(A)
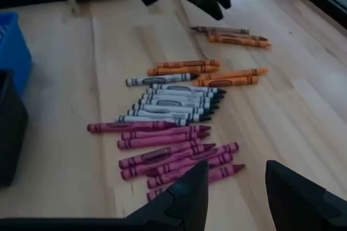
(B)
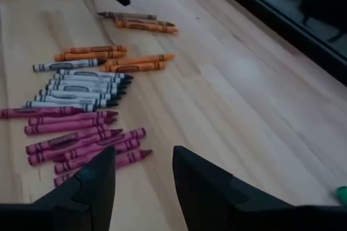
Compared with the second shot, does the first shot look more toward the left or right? Left.
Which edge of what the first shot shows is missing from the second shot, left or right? Left.
